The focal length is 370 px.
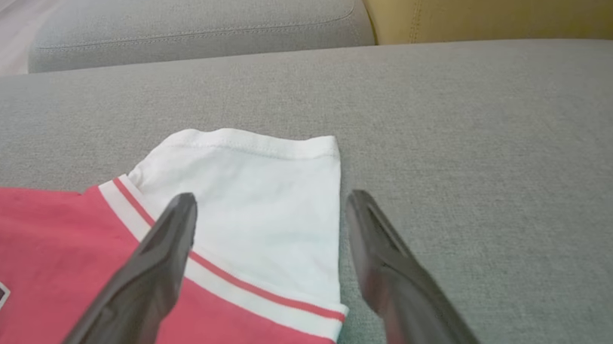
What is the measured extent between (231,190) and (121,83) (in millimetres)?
211

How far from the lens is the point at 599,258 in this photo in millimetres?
196

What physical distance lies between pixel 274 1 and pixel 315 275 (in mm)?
488

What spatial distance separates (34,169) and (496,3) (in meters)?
0.52

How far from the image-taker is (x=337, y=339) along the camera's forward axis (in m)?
0.17

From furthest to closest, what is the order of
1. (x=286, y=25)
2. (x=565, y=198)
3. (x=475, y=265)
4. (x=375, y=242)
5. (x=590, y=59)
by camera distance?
(x=286, y=25) > (x=590, y=59) > (x=565, y=198) > (x=475, y=265) > (x=375, y=242)

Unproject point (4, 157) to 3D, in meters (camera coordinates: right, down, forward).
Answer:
(-0.230, -0.011, 0.257)

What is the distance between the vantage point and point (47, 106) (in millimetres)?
313

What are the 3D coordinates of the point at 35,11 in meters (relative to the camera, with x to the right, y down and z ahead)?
(-1.305, -0.781, 1.641)

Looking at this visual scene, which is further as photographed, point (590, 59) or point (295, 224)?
point (590, 59)

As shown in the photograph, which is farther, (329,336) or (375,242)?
(329,336)

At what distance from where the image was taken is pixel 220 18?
0.54 meters

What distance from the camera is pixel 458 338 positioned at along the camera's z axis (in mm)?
68

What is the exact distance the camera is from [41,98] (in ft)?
1.08

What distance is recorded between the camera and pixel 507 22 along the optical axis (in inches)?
19.10

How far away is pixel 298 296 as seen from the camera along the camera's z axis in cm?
17.2

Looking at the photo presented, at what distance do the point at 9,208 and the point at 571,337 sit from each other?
11.12 inches

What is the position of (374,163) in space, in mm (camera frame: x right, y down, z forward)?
(43, -5, 243)

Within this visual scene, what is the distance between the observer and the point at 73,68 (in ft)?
1.75

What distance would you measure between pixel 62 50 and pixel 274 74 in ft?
1.31

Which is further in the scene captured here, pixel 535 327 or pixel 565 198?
pixel 565 198

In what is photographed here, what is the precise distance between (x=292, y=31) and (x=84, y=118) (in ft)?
1.11

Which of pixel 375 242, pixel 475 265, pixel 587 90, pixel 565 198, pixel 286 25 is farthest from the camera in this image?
pixel 286 25
